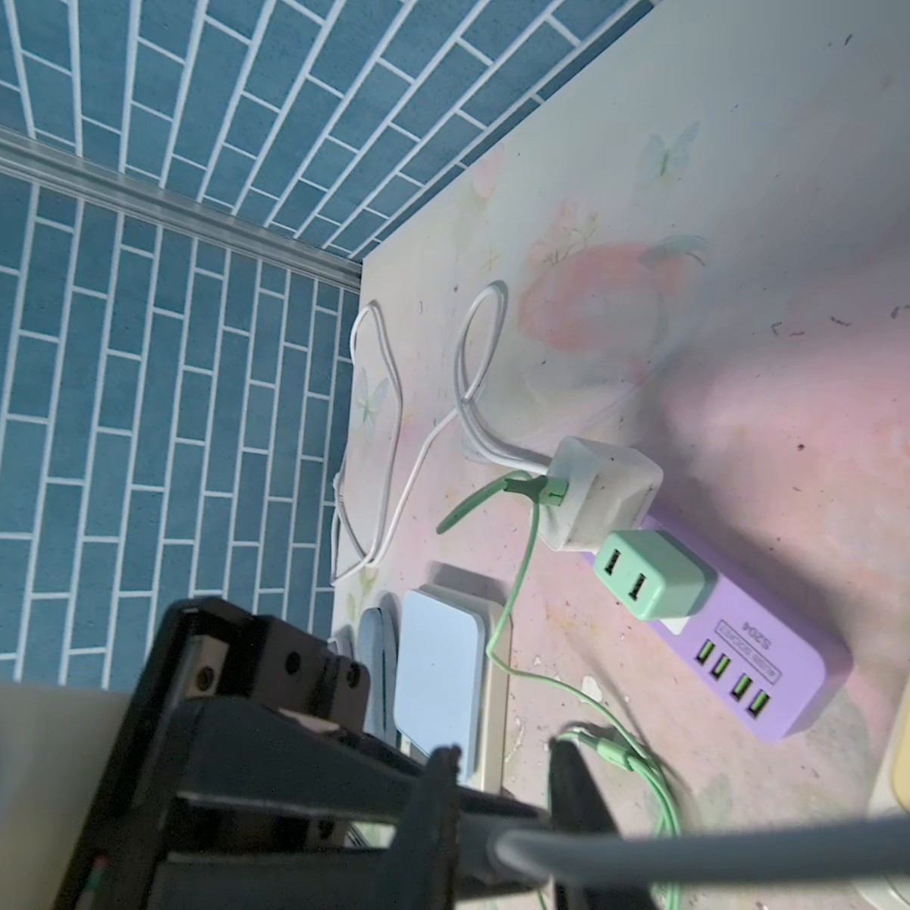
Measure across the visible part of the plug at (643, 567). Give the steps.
Physical size ~ 5.5 cm
Endpoints: (606, 537), (695, 611)
Size in pixels = sqrt((695 - 606)**2 + (611 - 537)**2) = 116 px
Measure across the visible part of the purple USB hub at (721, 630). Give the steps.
Physical size ~ 5.3 cm
Endpoints: (691, 670), (758, 582)
Size in pixels = sqrt((758 - 691)**2 + (670 - 582)**2) = 111 px
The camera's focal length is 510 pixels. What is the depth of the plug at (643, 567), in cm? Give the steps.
Distance from the camera = focal length * physical size / size in pixels = 510 * 5.5 / 116 = 24.2 cm
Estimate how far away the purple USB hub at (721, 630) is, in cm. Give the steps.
Distance from the camera = focal length * physical size / size in pixels = 510 * 5.3 / 111 = 24.4 cm
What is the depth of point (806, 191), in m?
0.28
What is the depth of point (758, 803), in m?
0.26
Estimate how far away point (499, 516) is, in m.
0.45
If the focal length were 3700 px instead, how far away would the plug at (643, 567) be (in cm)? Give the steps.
Distance from the camera = focal length * physical size / size in pixels = 3700 * 5.5 / 116 = 175.4 cm
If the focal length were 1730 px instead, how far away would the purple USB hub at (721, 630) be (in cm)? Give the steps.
Distance from the camera = focal length * physical size / size in pixels = 1730 * 5.3 / 111 = 82.6 cm
